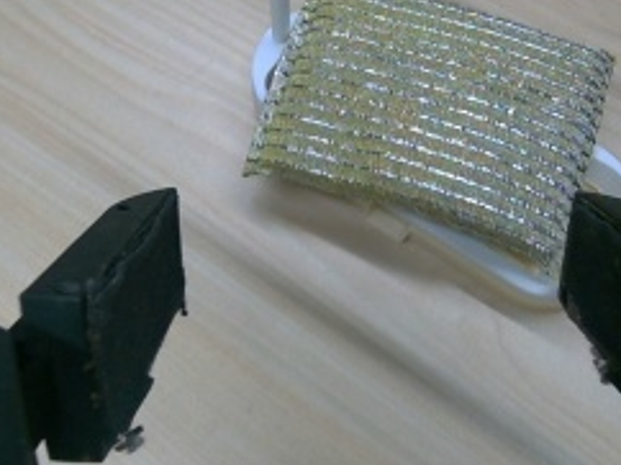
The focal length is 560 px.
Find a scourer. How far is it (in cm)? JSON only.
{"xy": [429, 116], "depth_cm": 20.4}
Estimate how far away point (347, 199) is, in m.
0.23
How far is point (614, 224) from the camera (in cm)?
8.3
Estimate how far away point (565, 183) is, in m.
0.20
